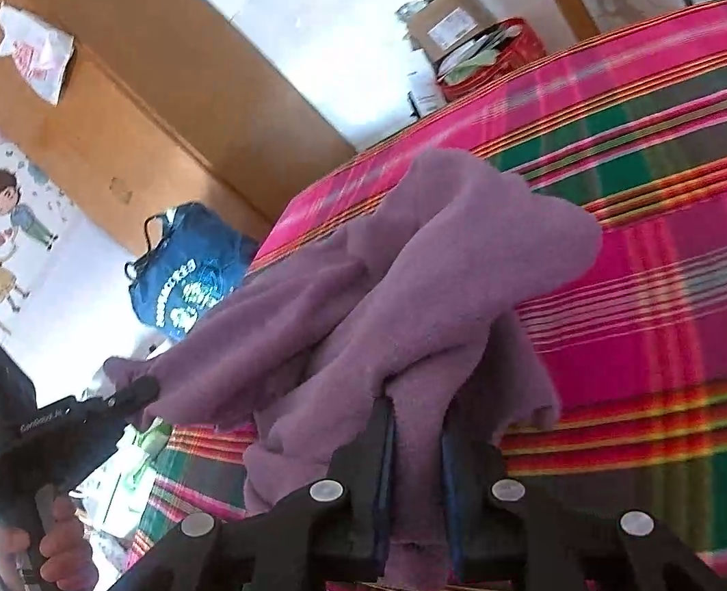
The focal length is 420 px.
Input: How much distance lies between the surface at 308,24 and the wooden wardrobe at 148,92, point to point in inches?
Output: 23.9
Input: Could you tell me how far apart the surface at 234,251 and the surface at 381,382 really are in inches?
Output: 33.8
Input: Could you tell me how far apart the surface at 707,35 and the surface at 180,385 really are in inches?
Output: 21.0
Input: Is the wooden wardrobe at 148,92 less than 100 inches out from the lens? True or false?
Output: True.
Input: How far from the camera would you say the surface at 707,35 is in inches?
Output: 8.9
